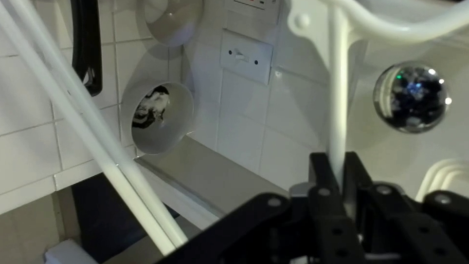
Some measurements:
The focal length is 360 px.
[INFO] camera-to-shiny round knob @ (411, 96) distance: 15 cm
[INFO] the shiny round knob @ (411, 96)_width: 3 cm
